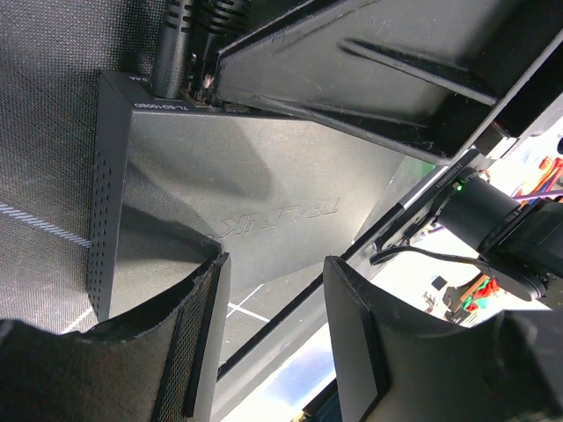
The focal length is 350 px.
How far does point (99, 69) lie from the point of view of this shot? ~9.6 cm
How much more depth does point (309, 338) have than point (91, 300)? ~27.2 cm
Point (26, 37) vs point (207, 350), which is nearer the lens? Point (26, 37)
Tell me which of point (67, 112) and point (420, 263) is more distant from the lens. Point (420, 263)
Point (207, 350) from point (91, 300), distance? ~7.1 cm
